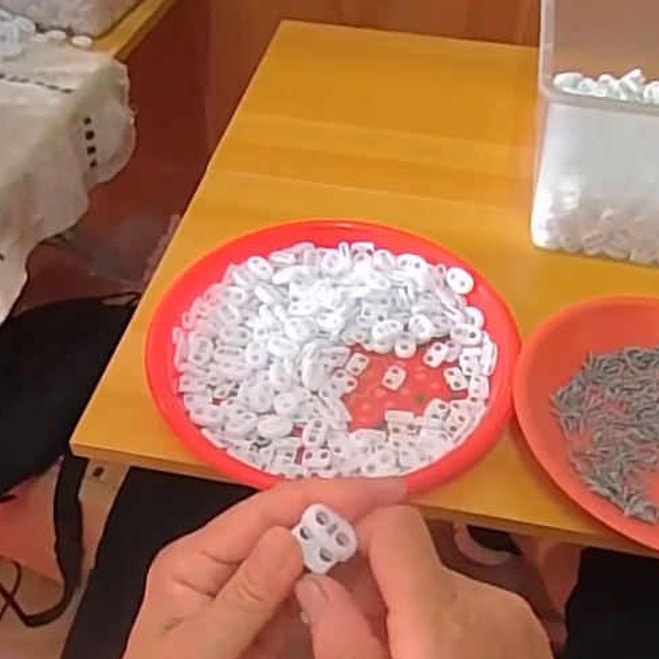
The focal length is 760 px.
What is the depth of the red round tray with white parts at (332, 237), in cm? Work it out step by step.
Edges: (143, 357), (518, 357)
Actual size ≈ 25.9 cm
Size in the image = 518 − 143 = 375 px
Depth = focal length × actual size ÷ size in the image = 760 × 25.9 ÷ 375 = 52.5 cm
